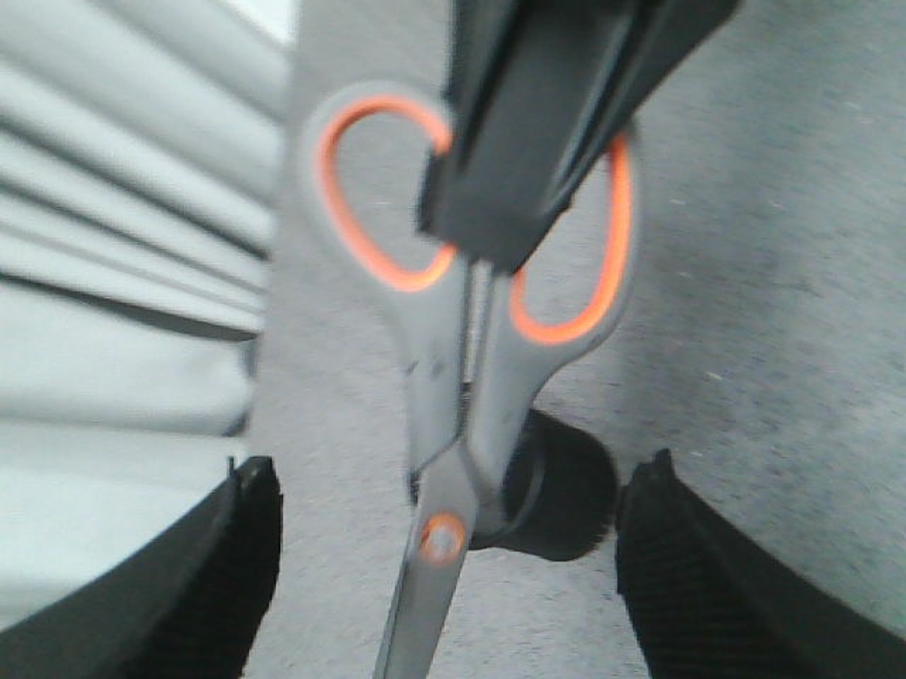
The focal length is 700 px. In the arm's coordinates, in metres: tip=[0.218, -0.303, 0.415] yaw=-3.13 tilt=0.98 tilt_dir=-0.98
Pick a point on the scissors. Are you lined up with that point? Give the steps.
Scissors: at (463, 437)
Going straight down, the gripper lands at: (834, 593)
Error right in the image: about -0.020 m
Error up in the image: about 0.021 m
Image right, in the arm's axes = (cos(yaw), sin(yaw)) = (cos(-3.13), sin(-3.13)) = (-1.000, -0.012)
Image up, in the arm's axes = (-sin(yaw), cos(yaw)) = (0.012, -1.000)
Move = error right * image right + error up * image up = -0.020 * (-1.000, -0.012) + 0.021 * (0.012, -1.000) = (0.020, -0.021) m
Goal = tip + move = (0.218, -0.303) + (0.020, -0.021) = (0.238, -0.324) m
Distance to move = sqrt(0.020^2 + (-0.021)^2) = 0.029 m
Lined up (within 0.02 m)? 0.029 >= 0.02, so no
